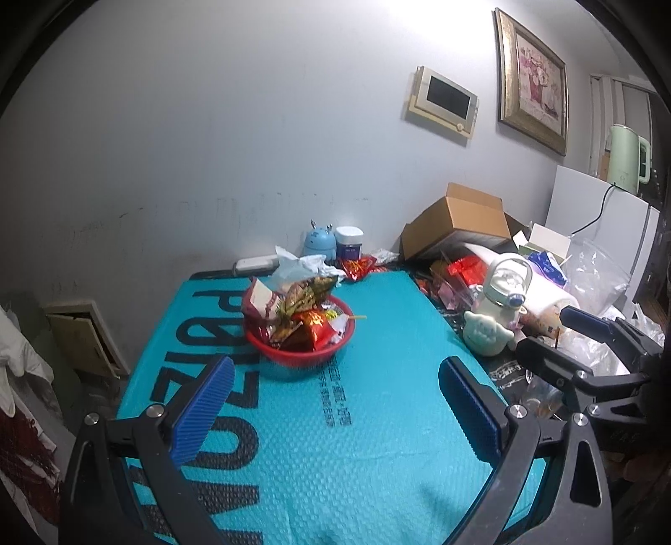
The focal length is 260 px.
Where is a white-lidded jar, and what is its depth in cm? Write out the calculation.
Position in the image: (348, 237)
Opposite edges: (336, 243), (362, 243)
Size in the image = 362 - 336 = 26 px
True size: about 6.7 cm
Depth = focal length * true size / size in the image = 260 * 6.7 / 26 = 67.0 cm
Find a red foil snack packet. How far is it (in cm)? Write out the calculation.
Position in the image: (357, 269)
Opposite edges: (345, 271), (373, 266)
Size in the image = sqrt((373 - 345)^2 + (271 - 266)^2) = 28 px
True size: about 7.0 cm
Depth = focal length * true size / size in the image = 260 * 7.0 / 28 = 65.0 cm
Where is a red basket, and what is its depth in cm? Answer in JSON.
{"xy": [297, 360], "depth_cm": 34.8}
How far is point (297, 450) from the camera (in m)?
0.27
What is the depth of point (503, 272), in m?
0.39
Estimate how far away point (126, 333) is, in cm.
69.2
